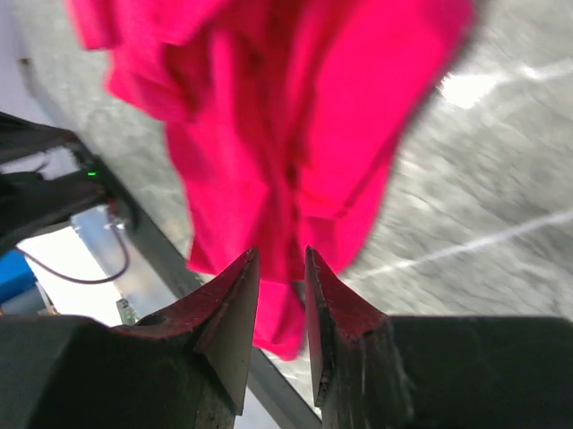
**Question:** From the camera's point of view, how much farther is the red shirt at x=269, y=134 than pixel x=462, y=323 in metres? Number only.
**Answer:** 0.161

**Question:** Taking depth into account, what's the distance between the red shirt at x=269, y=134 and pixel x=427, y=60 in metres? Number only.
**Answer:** 0.091

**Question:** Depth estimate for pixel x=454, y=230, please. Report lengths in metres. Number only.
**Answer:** 0.168

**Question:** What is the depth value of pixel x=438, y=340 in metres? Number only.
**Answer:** 0.032

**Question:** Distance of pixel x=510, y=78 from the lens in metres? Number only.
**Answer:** 0.126

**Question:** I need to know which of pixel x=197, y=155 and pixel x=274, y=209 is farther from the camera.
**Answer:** pixel x=197, y=155

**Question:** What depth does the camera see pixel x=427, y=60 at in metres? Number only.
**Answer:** 0.133

